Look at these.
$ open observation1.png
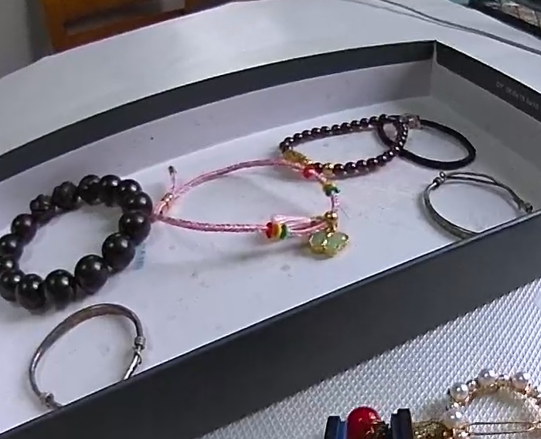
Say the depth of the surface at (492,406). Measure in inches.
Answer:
5.1 inches
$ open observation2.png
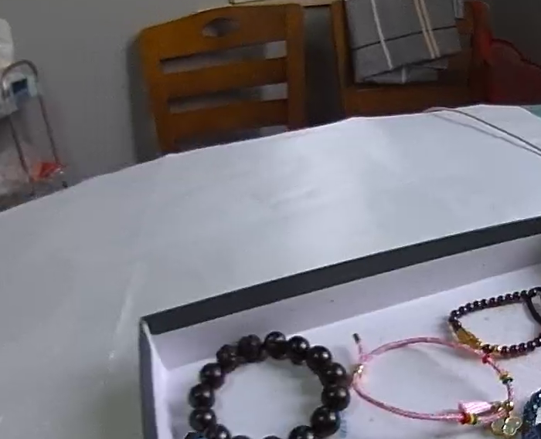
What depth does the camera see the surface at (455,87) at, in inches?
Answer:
46.7 inches
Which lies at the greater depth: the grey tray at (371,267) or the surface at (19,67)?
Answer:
the surface at (19,67)
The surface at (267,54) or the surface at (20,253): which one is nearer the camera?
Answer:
the surface at (20,253)
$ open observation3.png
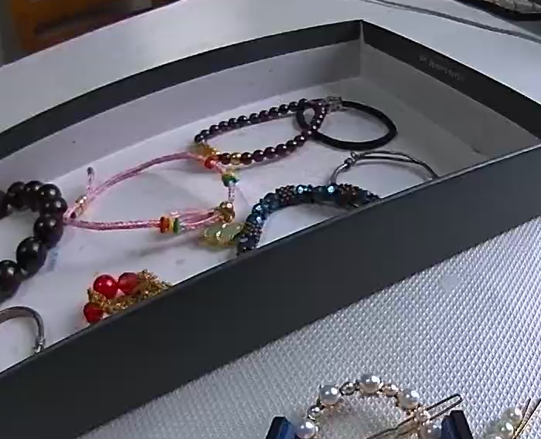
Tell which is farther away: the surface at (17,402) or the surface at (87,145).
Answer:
the surface at (87,145)
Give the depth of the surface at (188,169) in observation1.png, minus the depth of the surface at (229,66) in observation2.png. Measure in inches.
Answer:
-37.1 inches
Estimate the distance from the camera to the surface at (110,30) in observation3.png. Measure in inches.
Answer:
20.4 inches
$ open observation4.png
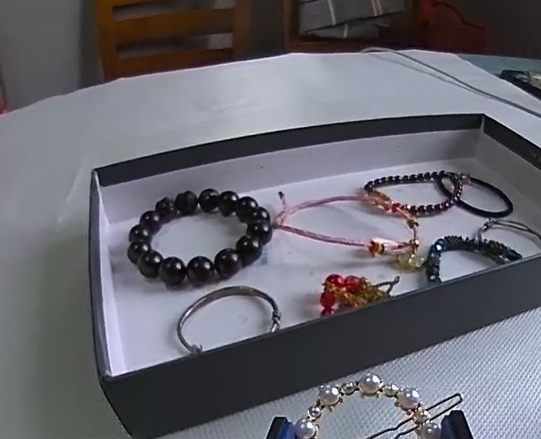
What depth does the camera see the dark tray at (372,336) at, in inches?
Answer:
7.2 inches
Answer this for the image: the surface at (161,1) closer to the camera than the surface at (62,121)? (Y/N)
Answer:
N
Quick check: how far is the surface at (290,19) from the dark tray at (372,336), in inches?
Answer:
46.0 inches
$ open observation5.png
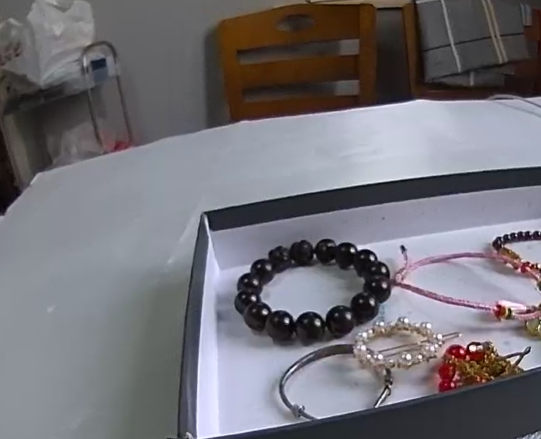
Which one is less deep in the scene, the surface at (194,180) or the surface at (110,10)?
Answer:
the surface at (194,180)
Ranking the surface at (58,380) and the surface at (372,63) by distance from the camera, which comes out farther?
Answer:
the surface at (372,63)
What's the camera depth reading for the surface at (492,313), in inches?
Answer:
8.5 inches
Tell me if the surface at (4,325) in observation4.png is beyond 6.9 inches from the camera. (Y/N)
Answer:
Y
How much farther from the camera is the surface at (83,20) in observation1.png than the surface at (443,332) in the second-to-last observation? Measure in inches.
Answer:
35.0 inches
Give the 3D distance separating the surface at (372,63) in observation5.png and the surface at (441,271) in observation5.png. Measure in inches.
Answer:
41.0 inches
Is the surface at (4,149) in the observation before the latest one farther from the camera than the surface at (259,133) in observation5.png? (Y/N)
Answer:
N
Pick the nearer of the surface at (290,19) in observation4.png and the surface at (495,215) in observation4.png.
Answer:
the surface at (495,215) in observation4.png
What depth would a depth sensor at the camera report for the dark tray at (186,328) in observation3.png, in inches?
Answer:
5.0 inches
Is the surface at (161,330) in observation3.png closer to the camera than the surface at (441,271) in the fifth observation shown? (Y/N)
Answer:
Y
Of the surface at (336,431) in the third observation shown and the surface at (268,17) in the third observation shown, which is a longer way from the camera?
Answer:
the surface at (268,17) in the third observation shown
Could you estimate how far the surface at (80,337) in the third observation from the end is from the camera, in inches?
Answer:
4.4 inches
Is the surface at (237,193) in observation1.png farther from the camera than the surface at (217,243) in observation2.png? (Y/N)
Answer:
N
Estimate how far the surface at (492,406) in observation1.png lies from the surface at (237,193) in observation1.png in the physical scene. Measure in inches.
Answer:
5.9 inches
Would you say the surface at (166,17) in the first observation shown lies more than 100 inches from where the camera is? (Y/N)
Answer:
N
